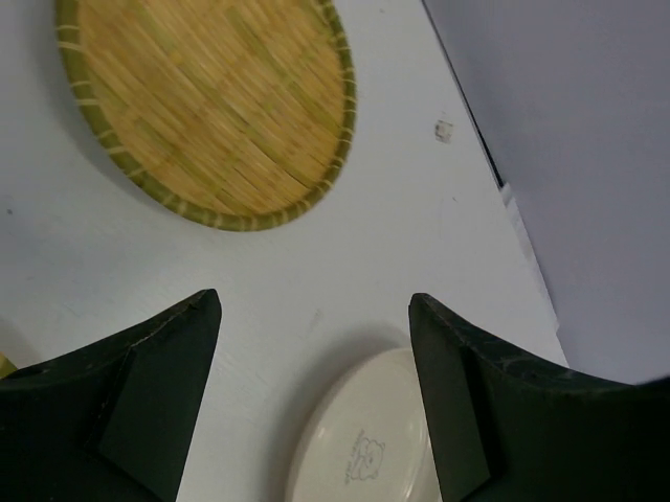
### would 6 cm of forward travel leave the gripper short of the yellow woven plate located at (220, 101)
yes

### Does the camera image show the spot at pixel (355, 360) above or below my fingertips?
below

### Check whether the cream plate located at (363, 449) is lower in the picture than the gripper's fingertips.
yes

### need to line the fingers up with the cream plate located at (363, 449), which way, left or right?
right

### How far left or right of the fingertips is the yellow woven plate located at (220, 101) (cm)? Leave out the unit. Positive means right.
-5.5

